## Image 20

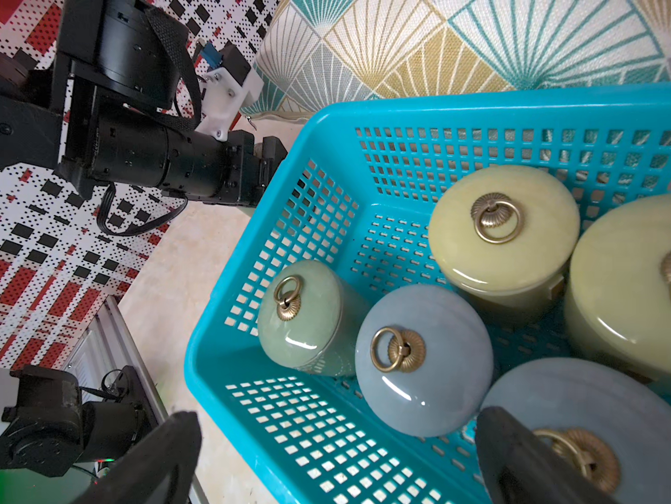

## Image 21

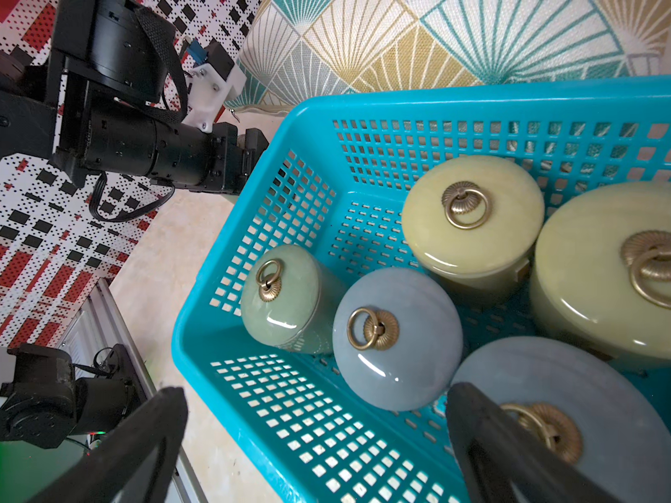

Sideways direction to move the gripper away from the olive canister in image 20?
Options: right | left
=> left
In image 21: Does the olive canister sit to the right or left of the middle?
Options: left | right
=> right
